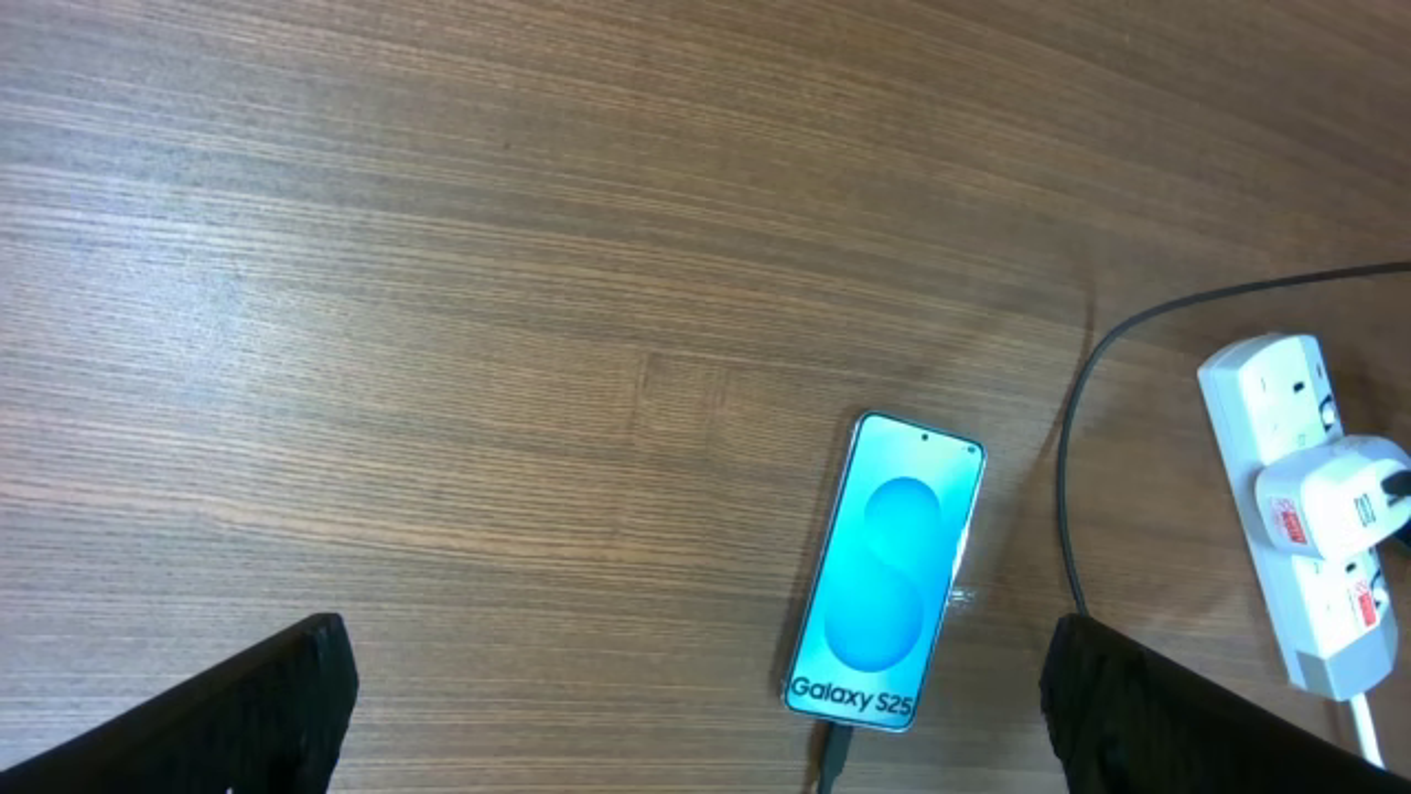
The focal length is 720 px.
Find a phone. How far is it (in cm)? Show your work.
Pixel: (909, 488)
Opposite edges: (844, 722), (925, 429)
Span in the image = sqrt((925 - 844)**2 + (722 - 429)**2) = 304 px
Actual span ~ 14.4 cm
Distance from the camera = focal length * actual span / span in the image = 720 * 14.4 / 304 = 34.1 cm
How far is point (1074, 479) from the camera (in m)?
0.374
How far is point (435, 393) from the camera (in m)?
0.298
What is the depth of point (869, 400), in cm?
34.5
